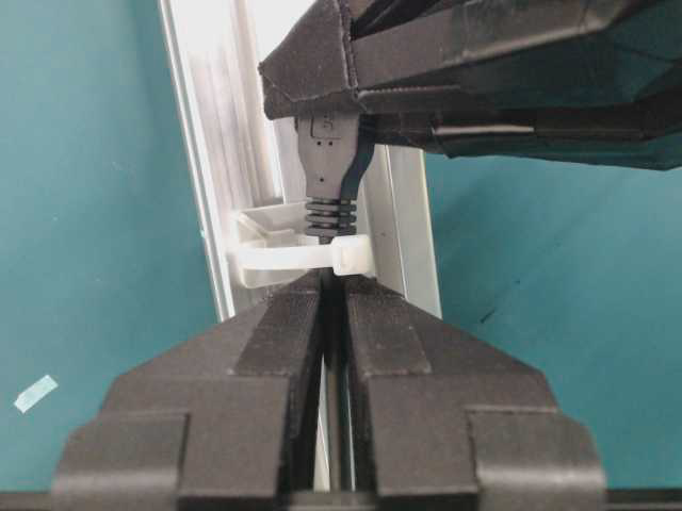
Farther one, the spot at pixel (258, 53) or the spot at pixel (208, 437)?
the spot at pixel (258, 53)
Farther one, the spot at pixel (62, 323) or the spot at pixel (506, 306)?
the spot at pixel (506, 306)
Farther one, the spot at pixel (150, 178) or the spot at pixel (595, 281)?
the spot at pixel (595, 281)
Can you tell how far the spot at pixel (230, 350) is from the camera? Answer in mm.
96 mm
